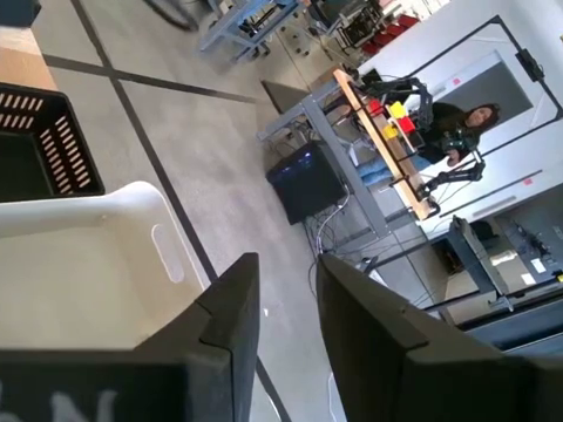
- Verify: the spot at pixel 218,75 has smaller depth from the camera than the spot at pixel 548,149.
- Yes.
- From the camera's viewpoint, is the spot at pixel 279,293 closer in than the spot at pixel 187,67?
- Yes.
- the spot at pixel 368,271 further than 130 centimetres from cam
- Yes.
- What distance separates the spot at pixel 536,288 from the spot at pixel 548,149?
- 192 centimetres.
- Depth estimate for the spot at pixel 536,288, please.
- 275 centimetres.
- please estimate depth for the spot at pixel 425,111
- 284 centimetres.
